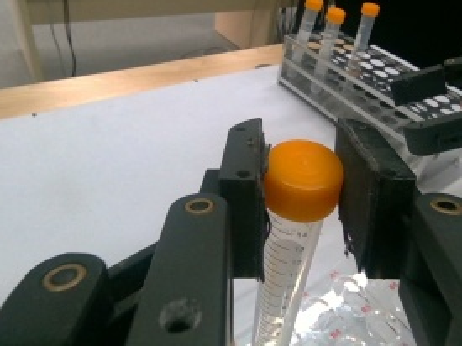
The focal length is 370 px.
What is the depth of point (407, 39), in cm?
130.8
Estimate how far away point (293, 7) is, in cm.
193.9
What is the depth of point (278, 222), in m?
0.099
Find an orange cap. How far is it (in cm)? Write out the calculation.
Location: (304, 172)
Opposite edges: (295, 220), (311, 141)
Size in the image = √((311 − 295)² + (220 − 141)²) = 81 px
True size ≈ 2.3 cm
Depth = focal length × true size / size in the image = 370 × 2.3 / 81 = 10.5 cm
